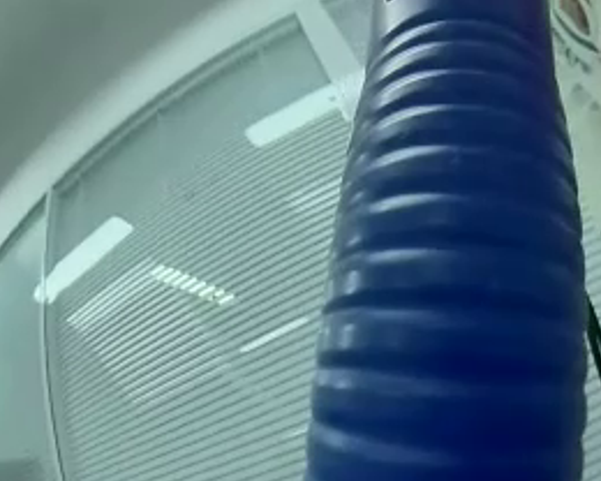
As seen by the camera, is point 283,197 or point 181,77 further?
point 181,77

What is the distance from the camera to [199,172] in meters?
1.099

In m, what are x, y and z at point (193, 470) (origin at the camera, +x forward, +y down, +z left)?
(0.737, 0.536, 0.289)

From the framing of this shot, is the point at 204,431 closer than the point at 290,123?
Yes

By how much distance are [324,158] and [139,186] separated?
0.674 m

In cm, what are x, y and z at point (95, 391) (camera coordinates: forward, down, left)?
(97.3, 42.2, 64.6)

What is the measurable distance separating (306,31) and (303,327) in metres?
0.966

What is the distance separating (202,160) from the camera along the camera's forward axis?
1.118 meters

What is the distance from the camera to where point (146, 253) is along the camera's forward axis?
1072mm

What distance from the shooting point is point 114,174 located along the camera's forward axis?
1.327m

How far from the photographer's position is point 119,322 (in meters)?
1.022

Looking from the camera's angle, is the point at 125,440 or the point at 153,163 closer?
the point at 125,440

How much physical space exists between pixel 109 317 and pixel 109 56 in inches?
54.28

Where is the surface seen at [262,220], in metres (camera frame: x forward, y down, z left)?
(0.921, -0.051, 0.097)

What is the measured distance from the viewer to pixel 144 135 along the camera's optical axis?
1333 mm

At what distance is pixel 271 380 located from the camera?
2.427ft

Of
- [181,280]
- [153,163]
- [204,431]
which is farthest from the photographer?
[153,163]

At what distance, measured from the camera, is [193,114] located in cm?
124.2

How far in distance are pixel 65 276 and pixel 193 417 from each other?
2.677 feet

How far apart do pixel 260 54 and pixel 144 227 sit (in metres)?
0.688

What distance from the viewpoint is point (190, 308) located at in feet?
3.000

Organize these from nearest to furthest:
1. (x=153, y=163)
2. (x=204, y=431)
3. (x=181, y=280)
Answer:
(x=204, y=431), (x=181, y=280), (x=153, y=163)

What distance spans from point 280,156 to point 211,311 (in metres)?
0.446
